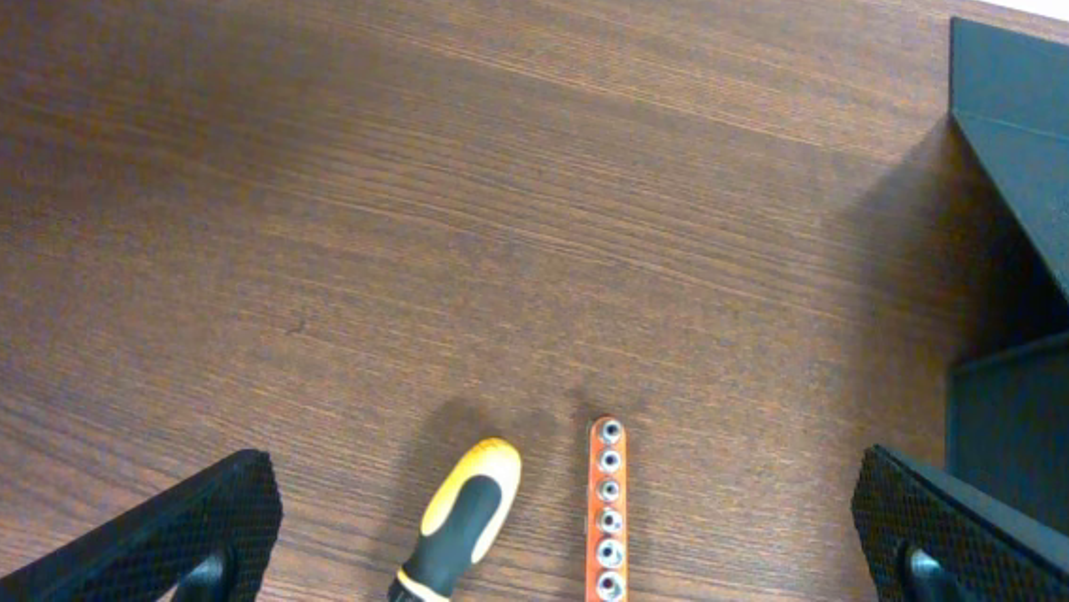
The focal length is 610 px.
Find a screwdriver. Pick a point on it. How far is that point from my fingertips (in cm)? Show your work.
Where the fingertips would meet: pixel (566, 480), depth ≈ 9.5 cm
Screwdriver: pixel (476, 497), depth ≈ 24.8 cm
Forward = object depth - fingertip depth = 24.8 - 9.5 = 15.3 cm
Right of the fingertips ≈ -3.8 cm
Down from the fingertips ≈ 6.1 cm
Distance = √(forward² + right² + down²) = √(15.3² + (-3.8)² + 6.1²) = 16.9 cm
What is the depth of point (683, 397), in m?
0.30
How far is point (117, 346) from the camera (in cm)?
28.4
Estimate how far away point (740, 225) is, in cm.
33.8
